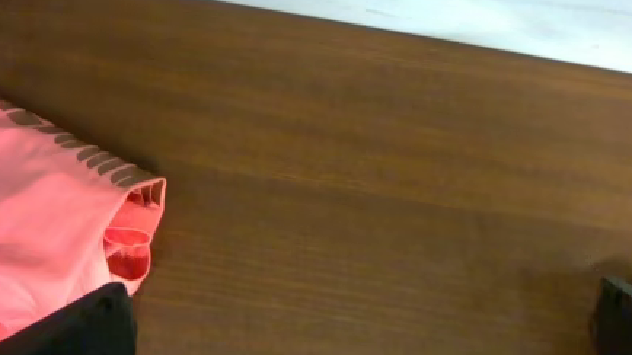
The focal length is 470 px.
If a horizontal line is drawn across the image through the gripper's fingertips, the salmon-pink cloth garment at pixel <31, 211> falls above it.
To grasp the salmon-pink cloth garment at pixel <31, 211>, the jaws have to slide left.
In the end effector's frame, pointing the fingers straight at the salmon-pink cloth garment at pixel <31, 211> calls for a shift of 21.7 centimeters left and 10.3 centimeters down.
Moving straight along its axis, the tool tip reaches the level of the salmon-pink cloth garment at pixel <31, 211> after 18.0 centimeters.
